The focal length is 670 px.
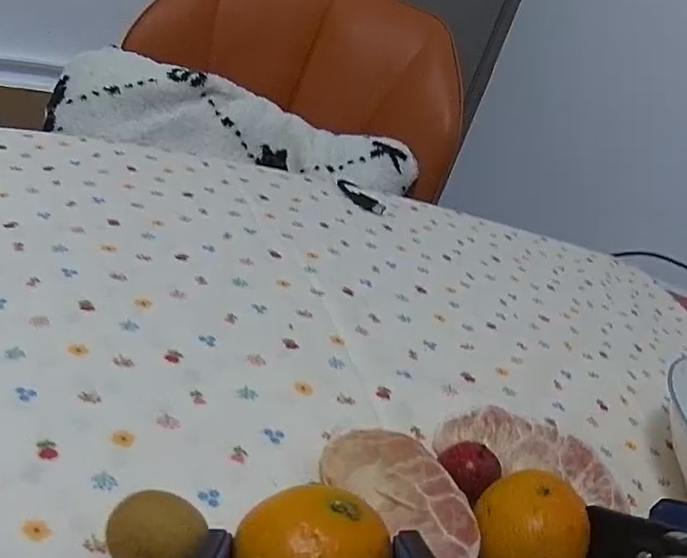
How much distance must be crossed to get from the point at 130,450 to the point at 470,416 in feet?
0.43

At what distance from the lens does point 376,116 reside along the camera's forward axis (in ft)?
2.95

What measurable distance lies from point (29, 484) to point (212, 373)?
9.1 centimetres

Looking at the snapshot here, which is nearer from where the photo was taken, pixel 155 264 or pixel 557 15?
pixel 155 264

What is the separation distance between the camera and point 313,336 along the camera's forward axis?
0.980 ft

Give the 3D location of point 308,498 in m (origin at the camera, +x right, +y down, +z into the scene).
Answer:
(-0.008, 0.048, 0.140)

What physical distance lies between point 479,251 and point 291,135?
0.42 meters

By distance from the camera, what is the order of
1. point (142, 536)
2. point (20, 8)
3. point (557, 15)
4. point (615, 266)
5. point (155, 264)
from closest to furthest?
point (142, 536), point (155, 264), point (615, 266), point (20, 8), point (557, 15)

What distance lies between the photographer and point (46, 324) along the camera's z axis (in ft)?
0.79

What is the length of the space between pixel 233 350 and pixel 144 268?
0.226 ft

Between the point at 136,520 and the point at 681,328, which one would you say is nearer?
the point at 136,520

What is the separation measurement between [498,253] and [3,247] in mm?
354

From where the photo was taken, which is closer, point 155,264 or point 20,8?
point 155,264

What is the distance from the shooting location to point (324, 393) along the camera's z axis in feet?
0.85

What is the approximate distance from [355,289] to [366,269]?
3.1 centimetres

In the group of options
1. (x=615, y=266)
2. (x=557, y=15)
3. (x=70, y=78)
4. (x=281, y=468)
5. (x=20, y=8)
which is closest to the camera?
(x=281, y=468)

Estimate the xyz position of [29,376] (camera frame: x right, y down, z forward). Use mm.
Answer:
(-109, 31, 211)

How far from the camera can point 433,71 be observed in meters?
0.87

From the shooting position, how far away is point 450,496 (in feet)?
0.64

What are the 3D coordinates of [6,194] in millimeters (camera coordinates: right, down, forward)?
(-180, -51, 326)

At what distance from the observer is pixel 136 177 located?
0.40m

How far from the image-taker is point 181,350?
0.26 metres

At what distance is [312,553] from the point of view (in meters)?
0.13
